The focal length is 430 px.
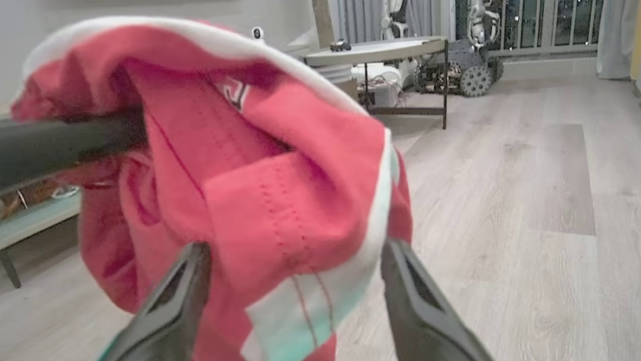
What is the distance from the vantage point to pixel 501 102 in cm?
280.7

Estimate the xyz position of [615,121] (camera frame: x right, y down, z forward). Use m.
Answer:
(1.414, -0.280, 2.166)

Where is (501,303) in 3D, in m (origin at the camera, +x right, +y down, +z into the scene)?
(0.395, 0.271, 0.975)

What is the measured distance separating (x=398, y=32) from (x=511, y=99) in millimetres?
1014

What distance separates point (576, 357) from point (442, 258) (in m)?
0.41

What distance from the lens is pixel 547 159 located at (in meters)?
1.78

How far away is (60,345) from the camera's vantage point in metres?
0.98

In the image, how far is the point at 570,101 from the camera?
2.65 m

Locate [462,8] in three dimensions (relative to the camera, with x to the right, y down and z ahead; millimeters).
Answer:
(1148, -1389, 3596)

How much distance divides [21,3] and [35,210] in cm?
79.3

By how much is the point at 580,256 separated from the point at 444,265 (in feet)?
1.09

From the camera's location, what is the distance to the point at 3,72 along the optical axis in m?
1.49

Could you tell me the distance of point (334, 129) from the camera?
0.15m

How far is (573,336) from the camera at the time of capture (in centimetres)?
86.4

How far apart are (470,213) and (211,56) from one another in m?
1.35

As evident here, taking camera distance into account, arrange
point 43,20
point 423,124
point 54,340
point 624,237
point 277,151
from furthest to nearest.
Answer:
point 423,124
point 43,20
point 624,237
point 54,340
point 277,151

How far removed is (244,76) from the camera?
0.527 ft

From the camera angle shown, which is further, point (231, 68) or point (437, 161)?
point (437, 161)

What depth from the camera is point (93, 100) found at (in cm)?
16.5

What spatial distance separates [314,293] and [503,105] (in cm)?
284.9

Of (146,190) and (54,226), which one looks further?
(54,226)

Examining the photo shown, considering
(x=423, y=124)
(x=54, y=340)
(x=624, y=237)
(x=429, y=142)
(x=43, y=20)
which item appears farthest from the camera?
(x=423, y=124)
